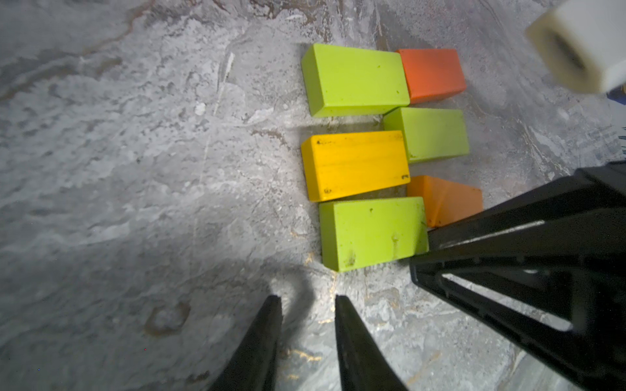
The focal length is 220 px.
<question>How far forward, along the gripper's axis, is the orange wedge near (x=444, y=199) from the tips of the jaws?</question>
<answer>4.5 cm from the fingertips.</answer>
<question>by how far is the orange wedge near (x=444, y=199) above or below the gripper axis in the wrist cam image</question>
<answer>Move 2.5 cm up.</answer>
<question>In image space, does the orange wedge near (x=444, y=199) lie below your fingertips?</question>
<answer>No.</answer>
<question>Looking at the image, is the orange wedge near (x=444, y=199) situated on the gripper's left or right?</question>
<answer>Going by the photo, right.</answer>
